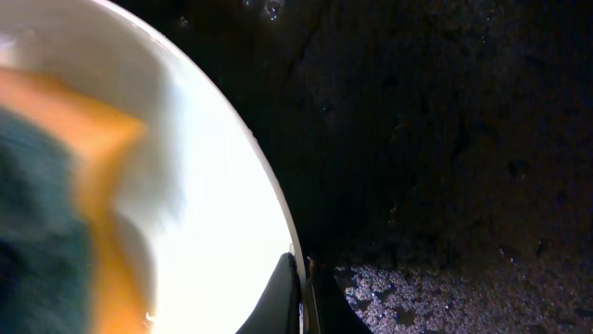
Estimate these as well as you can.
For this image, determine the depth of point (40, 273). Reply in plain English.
The camera is 0.125m from point (40, 273).

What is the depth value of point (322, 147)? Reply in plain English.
About 0.099m from the camera.

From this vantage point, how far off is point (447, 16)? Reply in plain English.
It's roughly 0.083m from the lens.

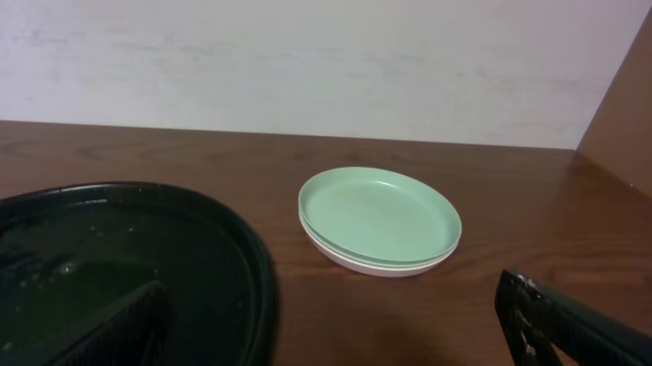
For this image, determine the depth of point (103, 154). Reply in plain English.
The camera is 0.496m from point (103, 154).

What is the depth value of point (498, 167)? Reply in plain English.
About 0.559m from the camera.

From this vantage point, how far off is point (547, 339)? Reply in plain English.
It's roughly 0.074m from the lens.

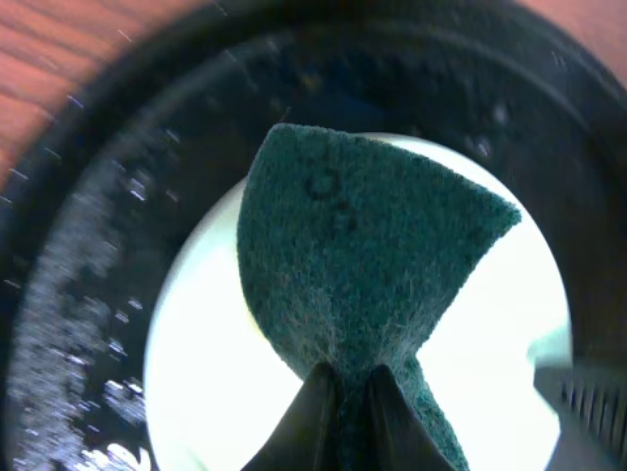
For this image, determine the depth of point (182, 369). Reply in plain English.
The camera is 0.173m from point (182, 369).

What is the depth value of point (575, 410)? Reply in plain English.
About 0.171m from the camera.

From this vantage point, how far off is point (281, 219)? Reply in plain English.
It's roughly 0.098m from the lens.

